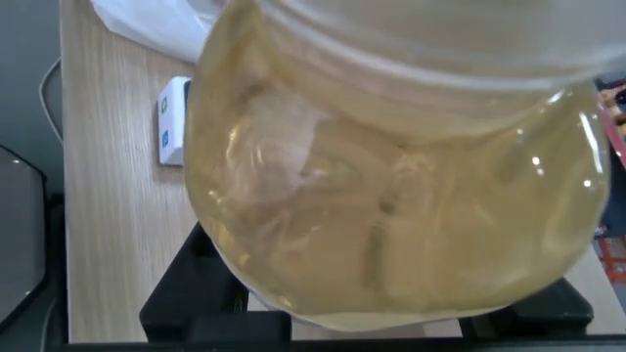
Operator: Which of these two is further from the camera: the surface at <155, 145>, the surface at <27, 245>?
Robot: the surface at <27, 245>
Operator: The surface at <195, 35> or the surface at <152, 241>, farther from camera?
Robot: the surface at <195, 35>
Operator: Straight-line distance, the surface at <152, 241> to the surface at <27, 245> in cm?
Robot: 70.7 centimetres
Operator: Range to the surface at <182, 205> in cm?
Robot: 35.8 centimetres
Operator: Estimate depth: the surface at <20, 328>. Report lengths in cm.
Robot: 72.1 centimetres
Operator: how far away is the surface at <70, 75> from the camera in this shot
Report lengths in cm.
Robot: 33.6 centimetres
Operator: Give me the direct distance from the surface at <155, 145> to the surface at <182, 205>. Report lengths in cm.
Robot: 7.7 centimetres
